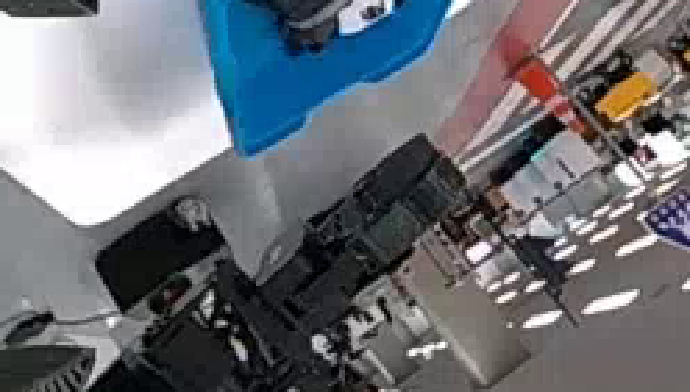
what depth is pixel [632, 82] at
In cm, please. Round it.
779 centimetres

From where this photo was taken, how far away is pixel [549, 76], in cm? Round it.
472 centimetres

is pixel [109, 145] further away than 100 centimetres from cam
no

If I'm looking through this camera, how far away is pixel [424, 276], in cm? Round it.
779 centimetres

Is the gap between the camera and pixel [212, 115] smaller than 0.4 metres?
no

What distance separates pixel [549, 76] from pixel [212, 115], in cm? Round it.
452 centimetres

